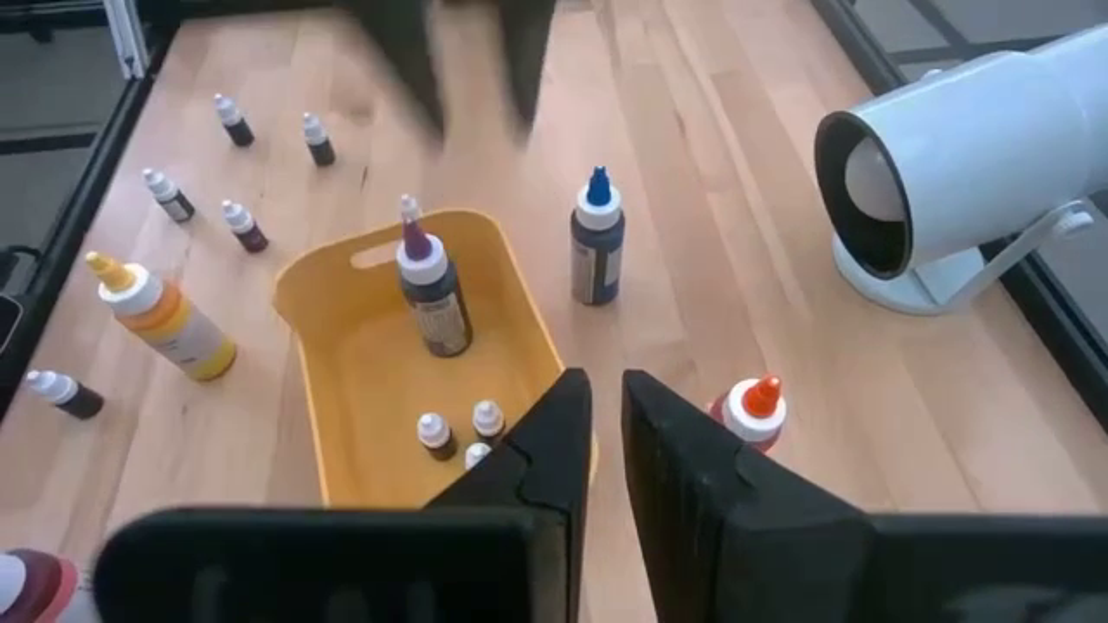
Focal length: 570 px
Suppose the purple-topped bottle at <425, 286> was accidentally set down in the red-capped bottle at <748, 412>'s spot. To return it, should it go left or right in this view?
left
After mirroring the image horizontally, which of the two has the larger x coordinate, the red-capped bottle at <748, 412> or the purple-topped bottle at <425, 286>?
the purple-topped bottle
